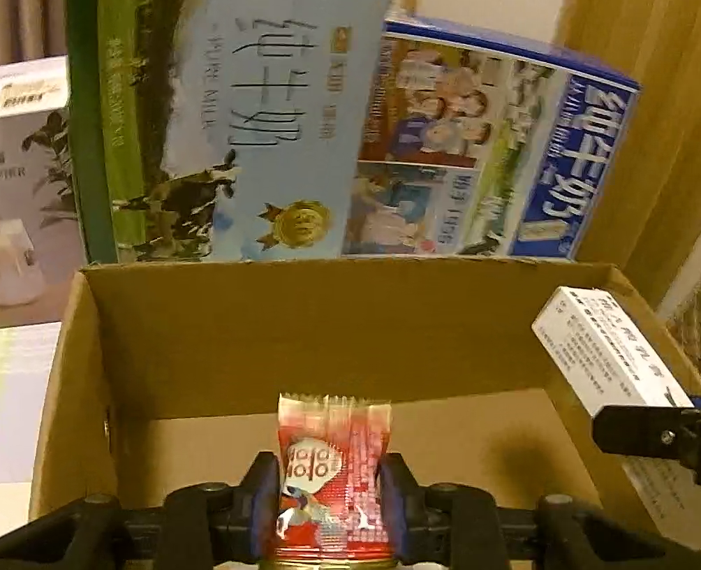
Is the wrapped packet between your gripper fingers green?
No, it's mostly red.
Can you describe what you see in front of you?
A small wrapped packet is held over an open cardboard box, with a slim white carton at the right and printed milk boxes standing behind.
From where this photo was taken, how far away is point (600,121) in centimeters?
The photo places point (600,121) at a depth of 44.6 cm.
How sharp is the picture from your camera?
Somewhat soft and grainy.
